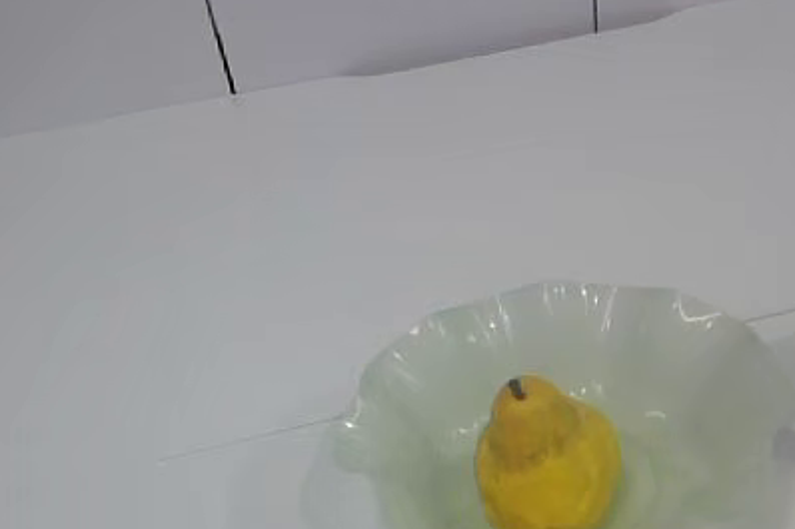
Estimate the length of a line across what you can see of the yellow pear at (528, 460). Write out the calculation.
Actual span ≈ 6.8 cm
Edges: (478, 441), (616, 495)
Apparent span = √((616 - 478)² + (495 - 441)²) = 148 px
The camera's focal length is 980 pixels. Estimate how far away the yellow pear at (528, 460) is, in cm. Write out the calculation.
Distance = focal length × actual span / apparent span = 980 × 6.8 / 148 = 45.0 cm
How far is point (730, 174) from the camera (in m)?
0.765
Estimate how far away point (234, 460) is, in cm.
55.0
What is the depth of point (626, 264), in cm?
67.6
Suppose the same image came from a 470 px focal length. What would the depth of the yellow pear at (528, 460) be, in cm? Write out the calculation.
Distance = focal length × actual span / apparent span = 470 × 6.8 / 148 = 21.6 cm
